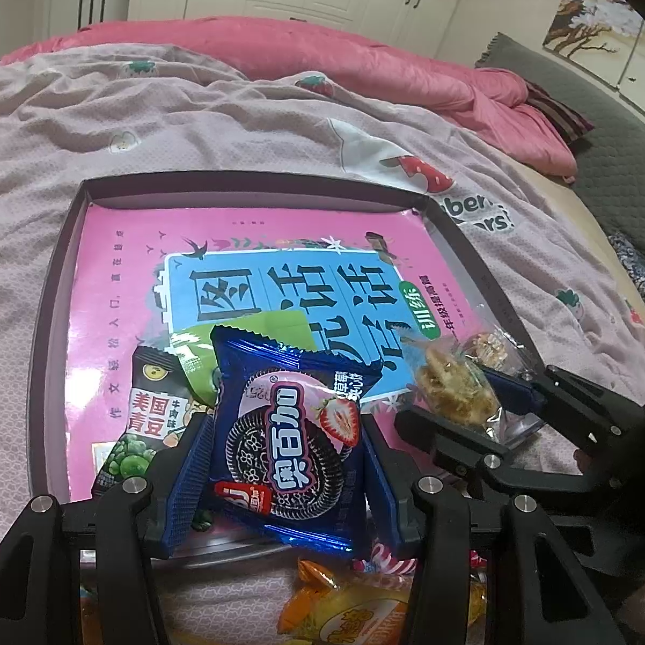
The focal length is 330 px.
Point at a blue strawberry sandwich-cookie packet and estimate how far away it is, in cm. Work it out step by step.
Pixel: (288, 455)
Edge pixels: (214, 435), (362, 446)
Size in pixels = sqrt((362 - 214)^2 + (446 - 435)^2) = 148 px
Actual size ≈ 4.9 cm
Distance = focal length * actual size / size in pixels = 330 * 4.9 / 148 = 10.9 cm
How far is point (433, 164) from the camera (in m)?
0.380
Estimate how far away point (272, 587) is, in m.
0.112
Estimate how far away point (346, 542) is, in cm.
9.5
